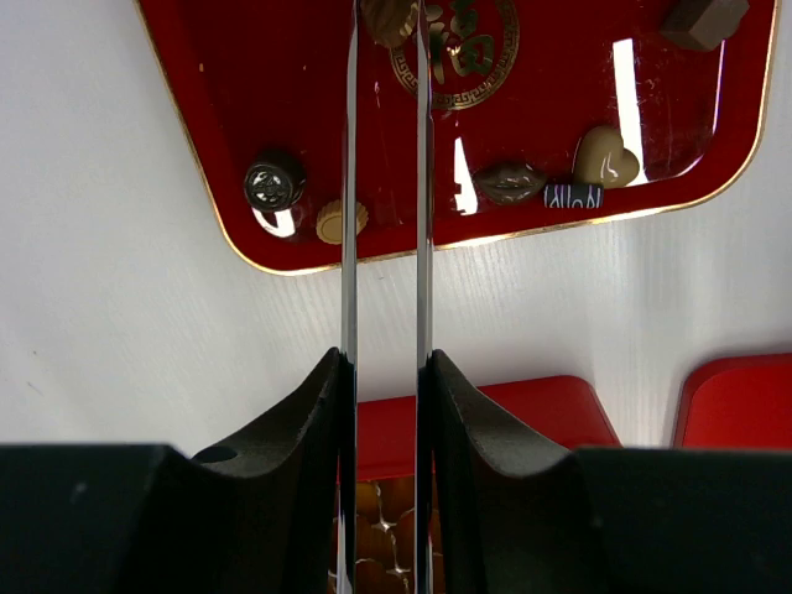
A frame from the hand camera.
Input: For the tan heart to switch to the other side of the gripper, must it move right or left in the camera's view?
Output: Left
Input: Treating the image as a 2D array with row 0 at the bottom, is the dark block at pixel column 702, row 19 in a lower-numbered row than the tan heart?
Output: No
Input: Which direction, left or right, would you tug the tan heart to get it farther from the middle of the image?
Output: Right
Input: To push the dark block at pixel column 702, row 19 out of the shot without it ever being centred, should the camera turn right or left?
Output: Left
